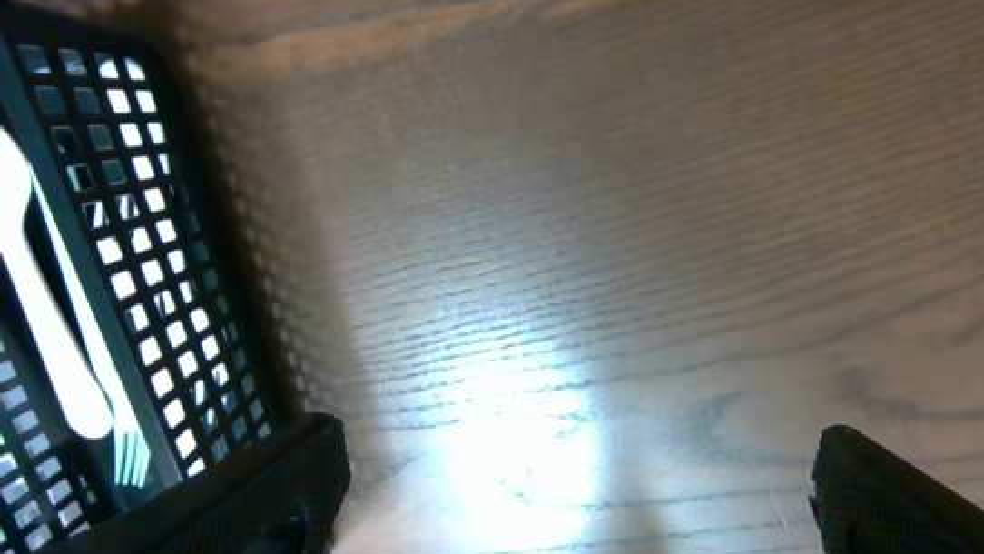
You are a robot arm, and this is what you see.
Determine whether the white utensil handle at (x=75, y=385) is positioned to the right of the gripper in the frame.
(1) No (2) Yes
(1)

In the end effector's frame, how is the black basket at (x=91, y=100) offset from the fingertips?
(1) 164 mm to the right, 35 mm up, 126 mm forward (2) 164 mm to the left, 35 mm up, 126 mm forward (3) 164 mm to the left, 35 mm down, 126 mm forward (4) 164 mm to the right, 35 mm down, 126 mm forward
(2)

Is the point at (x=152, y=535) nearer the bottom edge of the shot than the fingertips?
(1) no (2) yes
(2)

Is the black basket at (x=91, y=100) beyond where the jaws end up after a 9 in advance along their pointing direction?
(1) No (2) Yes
(1)

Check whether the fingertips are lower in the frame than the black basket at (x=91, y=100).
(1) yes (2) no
(1)

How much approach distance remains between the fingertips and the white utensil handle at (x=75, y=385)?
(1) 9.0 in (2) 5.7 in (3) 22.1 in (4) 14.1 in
(2)

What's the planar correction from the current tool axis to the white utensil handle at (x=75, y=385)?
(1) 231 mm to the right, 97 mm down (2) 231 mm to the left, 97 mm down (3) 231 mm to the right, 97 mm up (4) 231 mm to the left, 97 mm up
(2)

